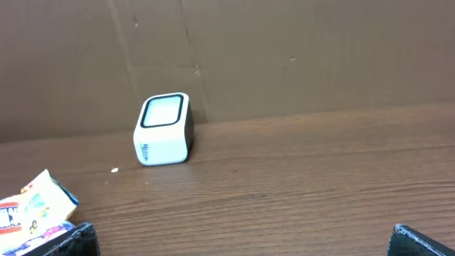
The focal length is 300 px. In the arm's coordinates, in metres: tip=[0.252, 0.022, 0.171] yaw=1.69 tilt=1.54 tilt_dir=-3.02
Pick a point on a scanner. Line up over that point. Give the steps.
Scanner: pixel (163, 129)
Going straight down, the gripper lands: below the image
Gap right in the image ≈ -0.155 m
Gap up in the image ≈ 0.383 m
Image right, in the arm's axes = (cos(yaw), sin(yaw)) = (cos(1.69), sin(1.69)) = (-0.119, 0.993)
Image up, in the arm's axes = (-sin(yaw), cos(yaw)) = (-0.993, -0.119)
Move = gap right × image right + gap up × image up = -0.155 × (-0.119, 0.993) + 0.383 × (-0.993, -0.119) = (-0.362, -0.199) m
Goal = tip + move = (0.252, 0.022) + (-0.362, -0.199) = (-0.110, -0.177) m
Length of the move = √((-0.362)² + (-0.199)²) = 0.413 m
Lined up before moving (within 0.02 m)? 0.413 ≥ 0.02, so no
